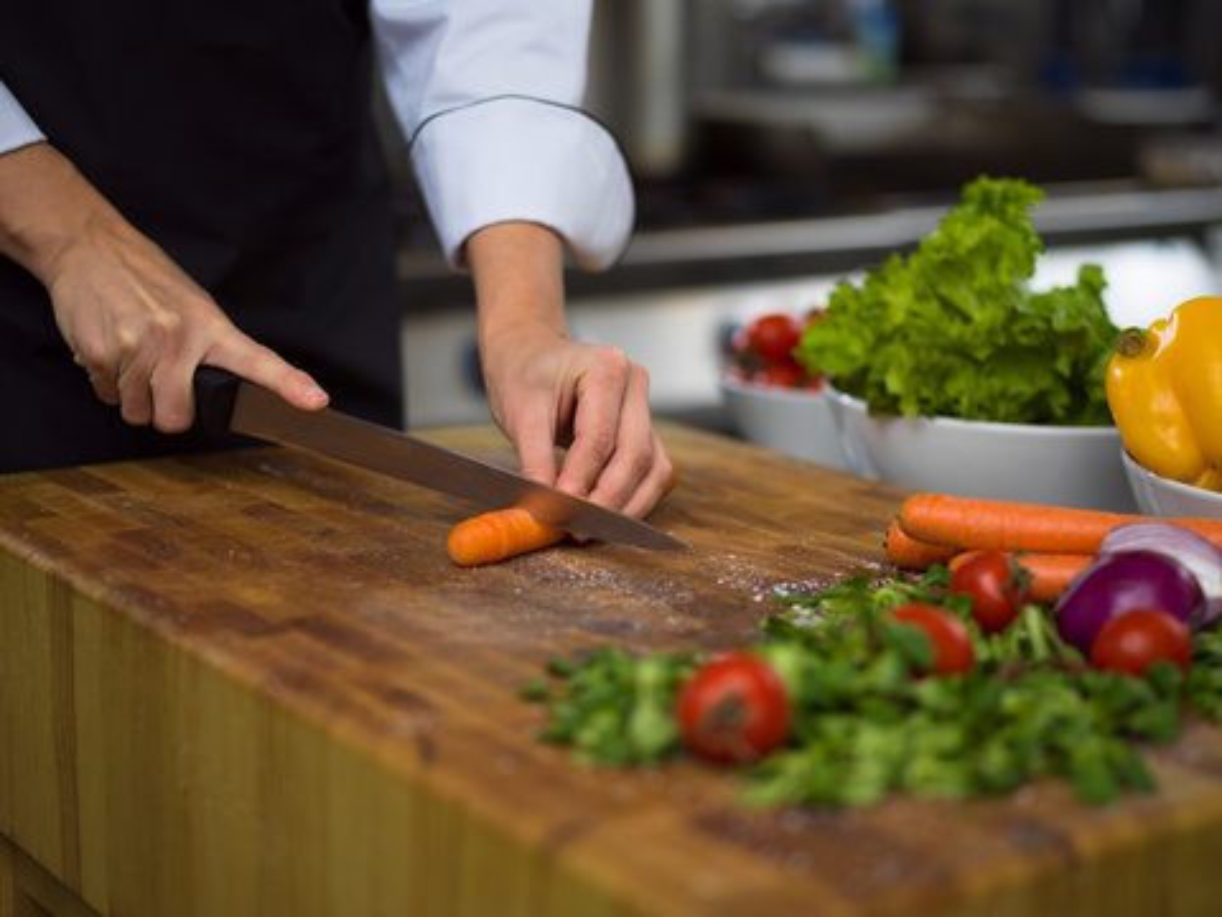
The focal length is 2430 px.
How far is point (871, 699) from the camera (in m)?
0.966
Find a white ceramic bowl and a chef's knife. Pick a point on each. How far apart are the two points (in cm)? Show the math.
White ceramic bowl: pixel (986, 457), depth ≈ 133.1 cm
Chef's knife: pixel (406, 459), depth ≈ 126.8 cm
Offset in the image plane ≈ 31.2 cm
Depth offset = 133.1 − 126.8 = 6.3 cm
Straight-line distance = √(offset in the image plane² + depth offset²) = √(31.2² + 6.3²) = 31.8 cm
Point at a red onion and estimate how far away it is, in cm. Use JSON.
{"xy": [1126, 594], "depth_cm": 104.8}
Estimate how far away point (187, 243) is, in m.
1.496
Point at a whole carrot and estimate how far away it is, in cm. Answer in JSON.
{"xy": [1042, 569], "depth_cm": 111.1}
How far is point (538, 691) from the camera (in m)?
1.008
